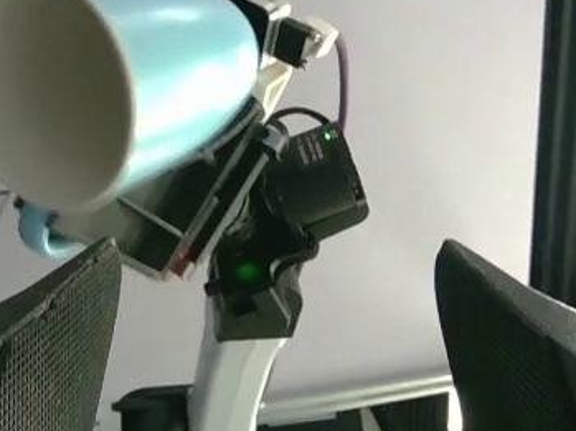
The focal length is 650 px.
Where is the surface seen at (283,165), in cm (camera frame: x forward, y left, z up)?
(39.5, 0.3, 3.0)

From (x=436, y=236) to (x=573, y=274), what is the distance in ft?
9.16

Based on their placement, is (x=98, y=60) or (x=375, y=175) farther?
(x=375, y=175)

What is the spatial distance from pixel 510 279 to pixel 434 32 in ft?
2.54

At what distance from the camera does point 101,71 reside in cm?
24.1

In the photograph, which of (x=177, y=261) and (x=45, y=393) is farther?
(x=177, y=261)

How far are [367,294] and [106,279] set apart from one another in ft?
2.69

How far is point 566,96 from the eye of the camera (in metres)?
3.37

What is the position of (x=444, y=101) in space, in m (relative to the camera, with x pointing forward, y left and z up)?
(0.867, -0.212, 0.154)

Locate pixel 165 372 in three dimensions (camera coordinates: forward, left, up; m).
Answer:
(0.898, 0.166, -0.212)

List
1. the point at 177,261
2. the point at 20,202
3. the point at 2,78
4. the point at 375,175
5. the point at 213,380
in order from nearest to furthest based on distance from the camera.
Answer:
the point at 2,78, the point at 20,202, the point at 177,261, the point at 213,380, the point at 375,175

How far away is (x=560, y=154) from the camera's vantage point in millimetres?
3442

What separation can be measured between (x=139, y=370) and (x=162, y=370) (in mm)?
31

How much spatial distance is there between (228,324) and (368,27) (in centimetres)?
49.8

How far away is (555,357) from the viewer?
0.09 meters

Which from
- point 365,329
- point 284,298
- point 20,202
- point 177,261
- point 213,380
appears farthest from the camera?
point 365,329

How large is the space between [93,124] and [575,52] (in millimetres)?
3496

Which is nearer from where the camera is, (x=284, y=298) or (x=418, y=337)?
(x=284, y=298)

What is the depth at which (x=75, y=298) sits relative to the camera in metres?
0.12

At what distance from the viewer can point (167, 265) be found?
31.0 centimetres

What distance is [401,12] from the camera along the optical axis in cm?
81.2

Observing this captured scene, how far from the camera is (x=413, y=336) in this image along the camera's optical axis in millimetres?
982

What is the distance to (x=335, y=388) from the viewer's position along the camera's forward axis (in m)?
0.98
